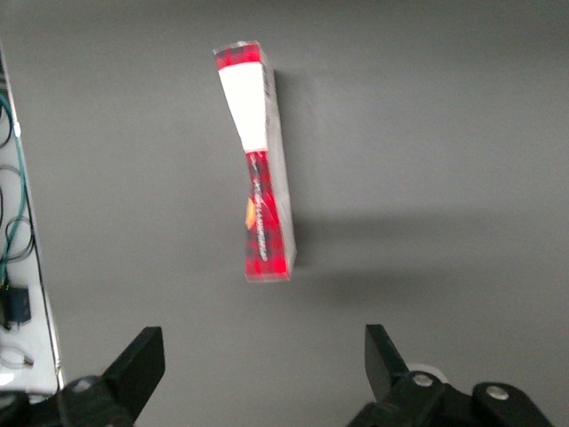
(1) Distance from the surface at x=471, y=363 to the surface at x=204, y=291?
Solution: Estimated: 345 millimetres.
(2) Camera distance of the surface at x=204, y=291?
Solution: 448 millimetres or so.
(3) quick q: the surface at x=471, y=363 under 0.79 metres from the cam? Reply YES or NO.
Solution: YES
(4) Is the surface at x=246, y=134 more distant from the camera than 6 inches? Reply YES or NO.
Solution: YES
